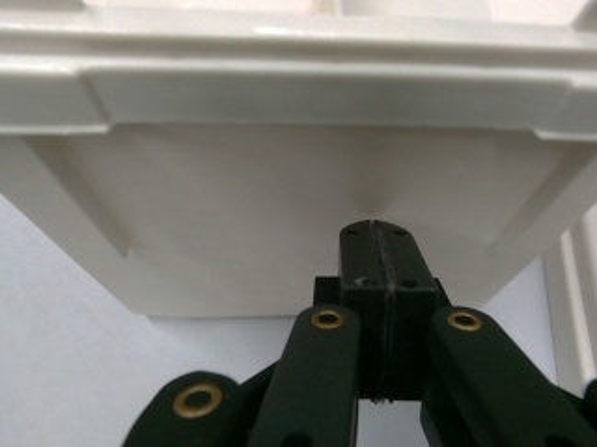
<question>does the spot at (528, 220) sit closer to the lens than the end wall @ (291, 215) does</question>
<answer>No</answer>
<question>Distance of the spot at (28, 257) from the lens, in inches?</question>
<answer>~7.4in</answer>
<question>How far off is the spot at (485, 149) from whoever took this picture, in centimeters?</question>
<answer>~7.4cm</answer>
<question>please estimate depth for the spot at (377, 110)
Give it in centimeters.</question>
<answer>~6.1cm</answer>
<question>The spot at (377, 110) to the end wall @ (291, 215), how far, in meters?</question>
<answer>~0.037m</answer>
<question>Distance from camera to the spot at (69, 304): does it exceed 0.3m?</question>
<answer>No</answer>
